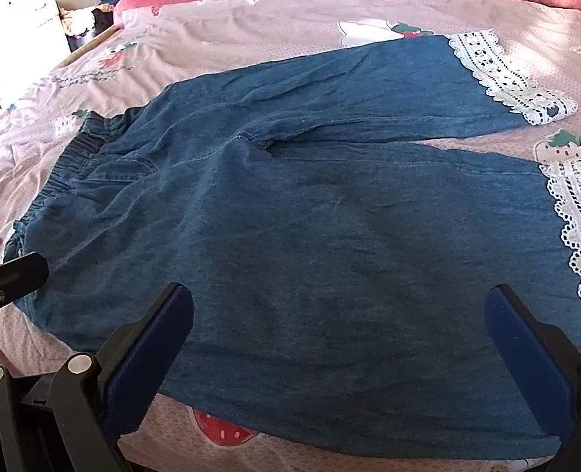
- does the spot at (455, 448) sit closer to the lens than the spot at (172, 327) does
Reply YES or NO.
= NO
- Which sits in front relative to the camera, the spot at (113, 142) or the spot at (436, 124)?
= spot at (436, 124)
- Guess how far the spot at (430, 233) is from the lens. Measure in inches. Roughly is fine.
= 8
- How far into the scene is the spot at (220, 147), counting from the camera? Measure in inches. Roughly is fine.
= 11
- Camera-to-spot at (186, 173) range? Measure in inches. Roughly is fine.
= 11
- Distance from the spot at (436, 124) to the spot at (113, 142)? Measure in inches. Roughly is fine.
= 13
